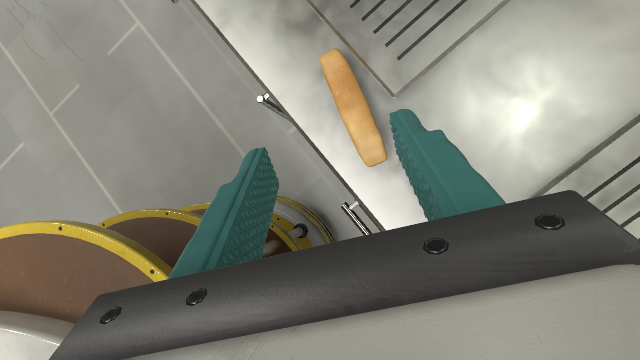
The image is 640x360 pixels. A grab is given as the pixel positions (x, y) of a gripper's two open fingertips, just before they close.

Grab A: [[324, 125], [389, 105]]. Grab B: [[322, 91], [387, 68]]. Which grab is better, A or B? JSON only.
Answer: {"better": "A", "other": "blocked"}

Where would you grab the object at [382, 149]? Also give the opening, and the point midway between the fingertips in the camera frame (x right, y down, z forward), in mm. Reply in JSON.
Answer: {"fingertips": [[331, 118], [376, 97]], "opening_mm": 55, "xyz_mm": [38, -82, 398]}

